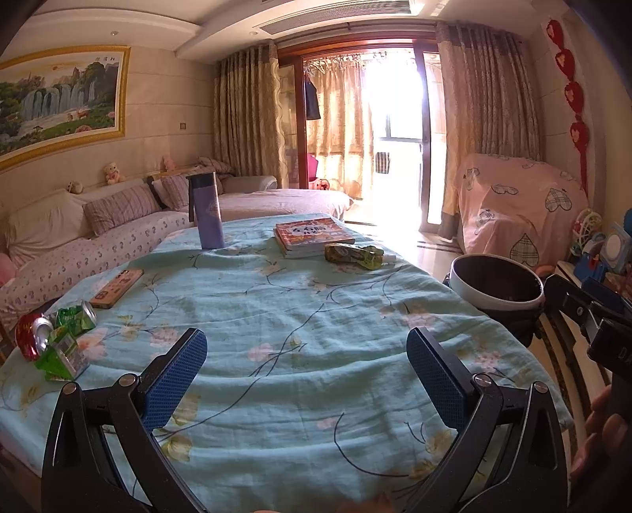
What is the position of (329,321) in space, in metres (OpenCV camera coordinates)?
(0.034, 0.085, 0.322)

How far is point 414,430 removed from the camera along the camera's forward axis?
0.513 feet

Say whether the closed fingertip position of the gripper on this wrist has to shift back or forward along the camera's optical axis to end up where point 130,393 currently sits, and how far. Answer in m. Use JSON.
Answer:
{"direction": "back", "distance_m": 0.076}

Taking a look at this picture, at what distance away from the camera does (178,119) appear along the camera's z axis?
88.12 inches

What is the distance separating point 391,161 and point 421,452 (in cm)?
380.9

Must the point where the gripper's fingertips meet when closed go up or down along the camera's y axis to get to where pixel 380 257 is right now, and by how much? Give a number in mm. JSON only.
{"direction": "up", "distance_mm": 37}

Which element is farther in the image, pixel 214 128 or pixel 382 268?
pixel 214 128

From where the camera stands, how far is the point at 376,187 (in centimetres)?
356.9

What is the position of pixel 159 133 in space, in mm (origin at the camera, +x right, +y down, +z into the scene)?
(-1592, -1387, 2074)

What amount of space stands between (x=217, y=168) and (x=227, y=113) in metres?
0.774

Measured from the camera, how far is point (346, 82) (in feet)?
10.004

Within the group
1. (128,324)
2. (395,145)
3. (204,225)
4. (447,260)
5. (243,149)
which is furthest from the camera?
(395,145)

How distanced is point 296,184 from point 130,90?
88.99 inches

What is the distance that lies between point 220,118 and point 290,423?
327.2 centimetres

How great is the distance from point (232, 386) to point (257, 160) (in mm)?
2759

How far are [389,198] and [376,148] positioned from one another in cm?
81.6

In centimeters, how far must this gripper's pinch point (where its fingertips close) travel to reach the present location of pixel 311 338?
17.1

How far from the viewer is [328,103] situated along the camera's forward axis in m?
3.344

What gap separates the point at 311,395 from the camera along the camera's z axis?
0.210 metres

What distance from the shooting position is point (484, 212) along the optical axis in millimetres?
1167

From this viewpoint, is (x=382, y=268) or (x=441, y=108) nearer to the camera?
(x=382, y=268)

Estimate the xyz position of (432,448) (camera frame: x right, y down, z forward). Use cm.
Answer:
(10.7, 15.8, 13.5)

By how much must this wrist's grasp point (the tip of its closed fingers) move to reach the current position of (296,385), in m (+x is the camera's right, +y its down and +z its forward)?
(-0.008, 0.093, 0.092)

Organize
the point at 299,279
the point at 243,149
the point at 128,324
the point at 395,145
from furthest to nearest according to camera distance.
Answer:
the point at 395,145 → the point at 243,149 → the point at 299,279 → the point at 128,324

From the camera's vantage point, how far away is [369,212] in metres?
3.051

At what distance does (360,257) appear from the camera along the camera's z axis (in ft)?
1.572
